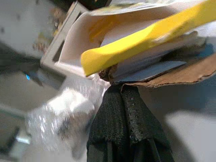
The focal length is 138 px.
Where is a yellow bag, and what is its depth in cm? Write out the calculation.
Location: (141, 40)
Opposite edges: (146, 27), (154, 46)
Apparent size = √((154 - 146)² + (46 - 27)²) = 21 px
True size ≈ 1.2 cm
Distance from the camera = focal length · true size / apparent size = 138 · 1.2 / 21 = 7.9 cm
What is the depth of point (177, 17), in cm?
7.3
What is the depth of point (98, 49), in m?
0.082
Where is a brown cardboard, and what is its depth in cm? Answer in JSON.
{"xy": [176, 72], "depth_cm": 9.1}
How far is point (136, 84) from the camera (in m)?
0.090
